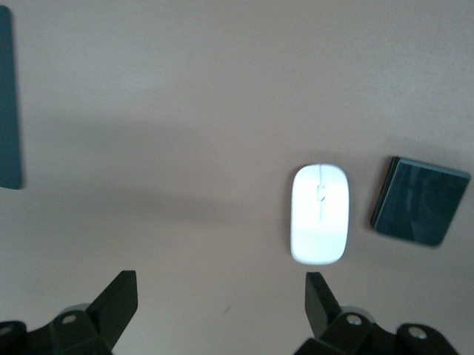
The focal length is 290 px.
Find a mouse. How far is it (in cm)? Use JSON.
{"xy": [318, 214], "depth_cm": 28.9}
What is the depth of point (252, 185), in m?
0.32
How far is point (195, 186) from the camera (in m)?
0.33
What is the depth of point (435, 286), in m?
0.32
